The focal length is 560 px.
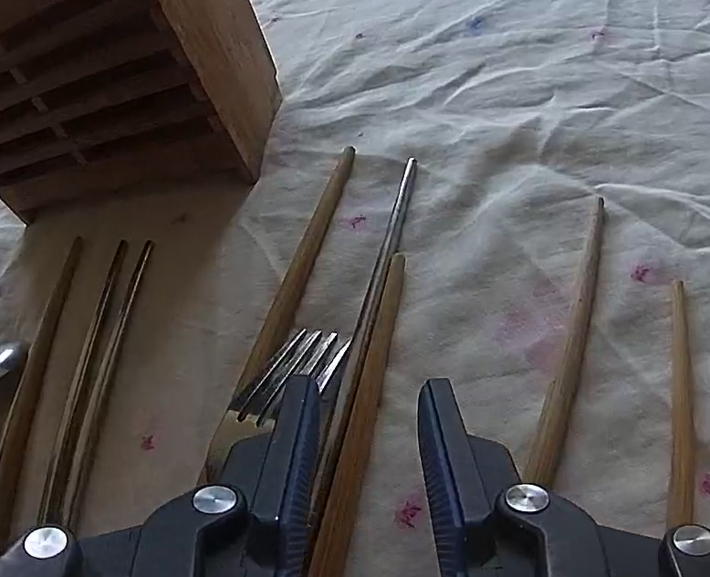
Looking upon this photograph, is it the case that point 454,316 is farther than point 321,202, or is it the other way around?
point 321,202

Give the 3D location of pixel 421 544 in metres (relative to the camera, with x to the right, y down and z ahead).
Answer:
(0.015, 0.061, 0.124)

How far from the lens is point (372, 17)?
0.26 meters

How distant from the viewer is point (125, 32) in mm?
161

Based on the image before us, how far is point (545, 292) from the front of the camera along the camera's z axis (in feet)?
0.50

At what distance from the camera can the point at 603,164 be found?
170 millimetres

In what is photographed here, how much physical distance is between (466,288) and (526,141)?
6.4 cm

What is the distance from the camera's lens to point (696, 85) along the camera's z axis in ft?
0.58

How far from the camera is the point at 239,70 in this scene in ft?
0.67

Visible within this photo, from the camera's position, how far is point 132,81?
17.9 centimetres

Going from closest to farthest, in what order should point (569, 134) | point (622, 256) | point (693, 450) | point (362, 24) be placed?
1. point (693, 450)
2. point (622, 256)
3. point (569, 134)
4. point (362, 24)

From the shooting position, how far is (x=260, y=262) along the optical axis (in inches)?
7.43

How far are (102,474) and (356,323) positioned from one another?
3.69 inches

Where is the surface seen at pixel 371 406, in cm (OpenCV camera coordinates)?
(0.4, 3.1, 14.8)

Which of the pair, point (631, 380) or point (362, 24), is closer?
point (631, 380)

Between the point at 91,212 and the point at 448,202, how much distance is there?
6.39 inches

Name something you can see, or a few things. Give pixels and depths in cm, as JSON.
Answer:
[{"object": "wooden chopstick", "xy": [352, 444], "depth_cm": 14.2}]

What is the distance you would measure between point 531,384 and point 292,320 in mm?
74
